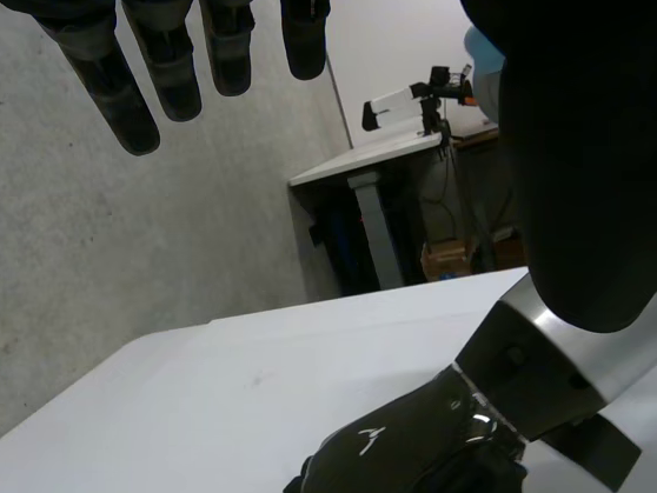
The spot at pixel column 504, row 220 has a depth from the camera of 2.217 metres.
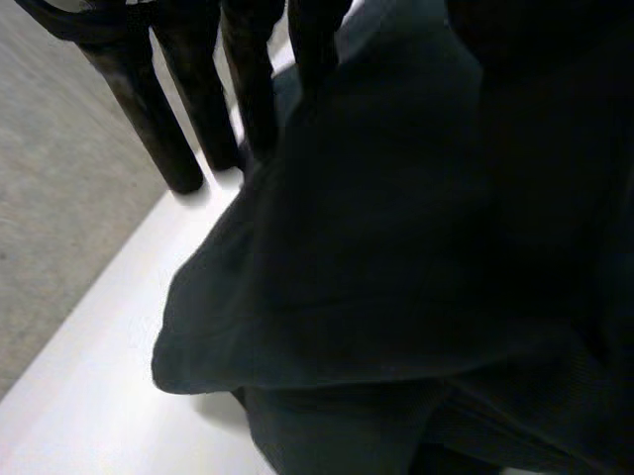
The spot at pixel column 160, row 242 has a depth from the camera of 0.417 metres.
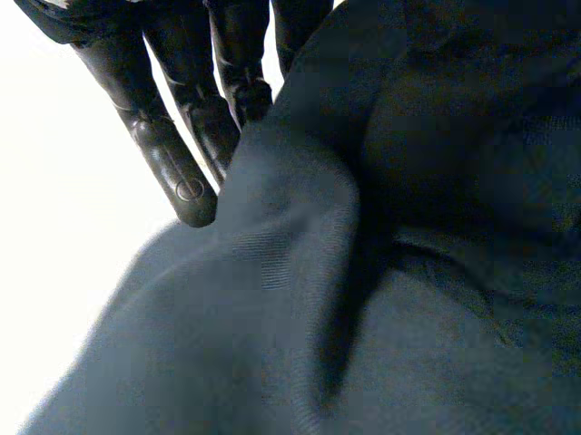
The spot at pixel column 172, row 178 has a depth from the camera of 0.116 metres.
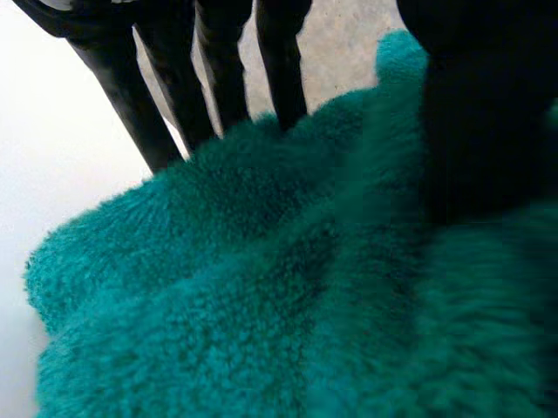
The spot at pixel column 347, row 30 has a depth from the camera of 0.437 metres.
